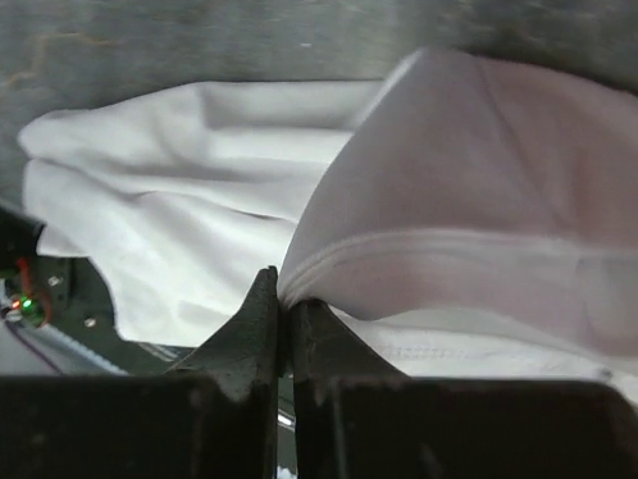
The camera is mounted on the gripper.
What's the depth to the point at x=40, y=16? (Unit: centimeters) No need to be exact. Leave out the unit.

40

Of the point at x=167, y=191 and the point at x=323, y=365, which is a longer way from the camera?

point at x=167, y=191

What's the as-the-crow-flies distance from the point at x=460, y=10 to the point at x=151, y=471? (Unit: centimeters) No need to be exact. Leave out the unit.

29

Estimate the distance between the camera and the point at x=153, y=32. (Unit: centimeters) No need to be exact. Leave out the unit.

36

